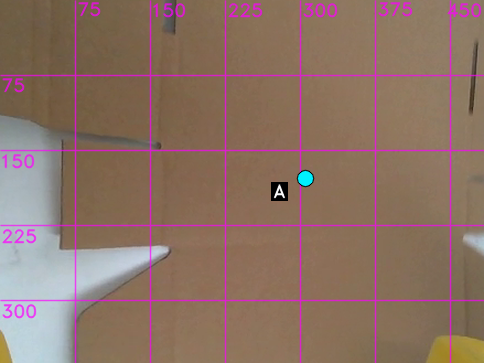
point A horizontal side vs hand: right
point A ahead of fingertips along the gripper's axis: 0.167 meters
